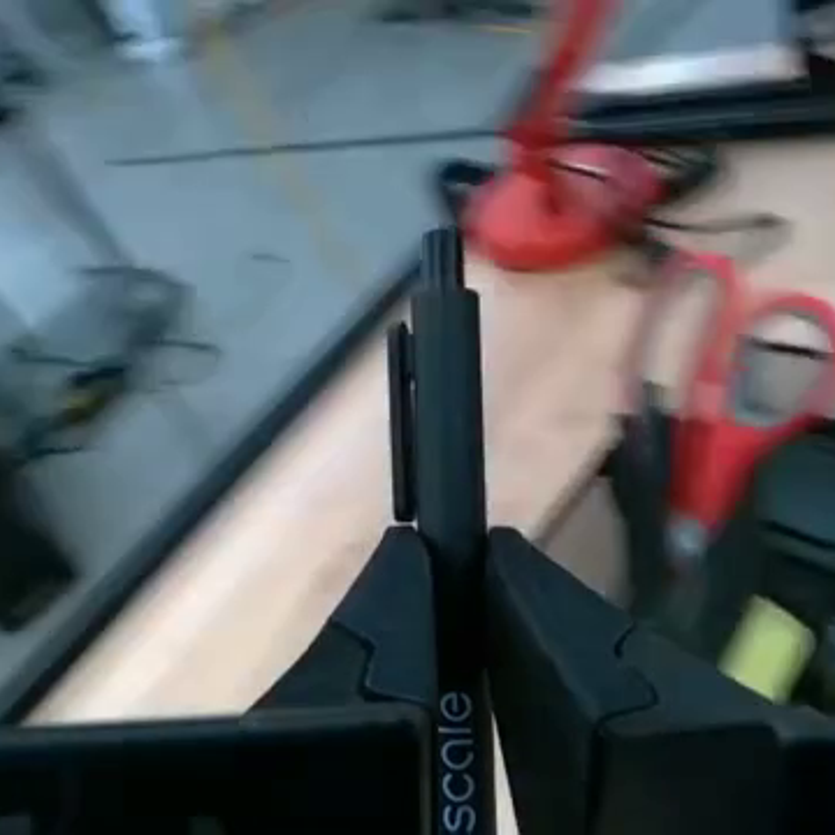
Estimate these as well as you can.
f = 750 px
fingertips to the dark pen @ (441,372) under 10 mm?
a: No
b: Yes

a: No

